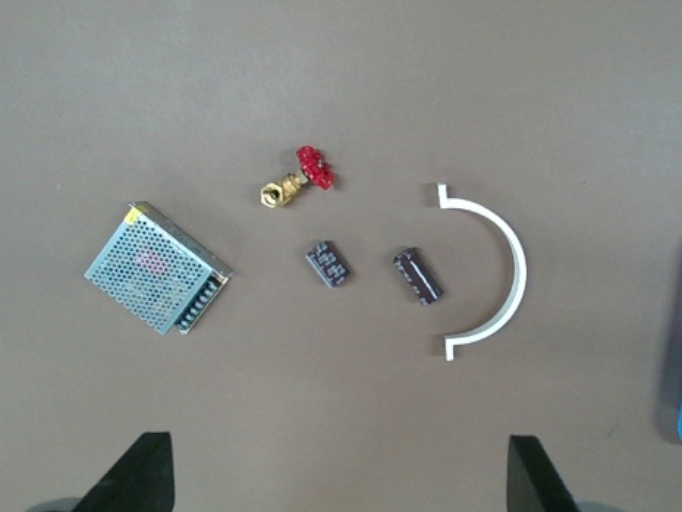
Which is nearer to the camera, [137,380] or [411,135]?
[411,135]

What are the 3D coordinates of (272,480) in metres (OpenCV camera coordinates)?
(-0.084, 0.277, 0.709)

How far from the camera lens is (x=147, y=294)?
2.110 ft

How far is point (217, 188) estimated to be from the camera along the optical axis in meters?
0.65

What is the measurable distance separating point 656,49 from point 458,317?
359mm

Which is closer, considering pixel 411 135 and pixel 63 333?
pixel 411 135

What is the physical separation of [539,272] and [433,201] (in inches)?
5.69

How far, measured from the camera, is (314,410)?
68.7 centimetres

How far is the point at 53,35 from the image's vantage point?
632 millimetres

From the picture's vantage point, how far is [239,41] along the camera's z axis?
2.019 feet

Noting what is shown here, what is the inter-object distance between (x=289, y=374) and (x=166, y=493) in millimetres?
535

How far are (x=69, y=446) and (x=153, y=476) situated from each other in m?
0.68

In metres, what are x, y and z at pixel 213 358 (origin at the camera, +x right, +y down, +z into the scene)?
(-0.150, 0.122, 0.686)

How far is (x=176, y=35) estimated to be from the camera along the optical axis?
2.035ft

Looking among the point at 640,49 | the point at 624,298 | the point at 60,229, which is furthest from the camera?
the point at 60,229

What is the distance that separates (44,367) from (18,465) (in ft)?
0.46

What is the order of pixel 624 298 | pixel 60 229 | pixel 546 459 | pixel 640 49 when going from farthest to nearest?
pixel 60 229, pixel 624 298, pixel 640 49, pixel 546 459

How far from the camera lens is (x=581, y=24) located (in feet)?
1.90

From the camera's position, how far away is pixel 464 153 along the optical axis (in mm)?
615

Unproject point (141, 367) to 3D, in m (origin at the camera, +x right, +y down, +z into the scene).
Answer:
(-0.238, 0.133, 0.696)

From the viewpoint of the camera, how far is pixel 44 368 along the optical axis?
707mm

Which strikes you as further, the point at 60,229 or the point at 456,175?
the point at 60,229
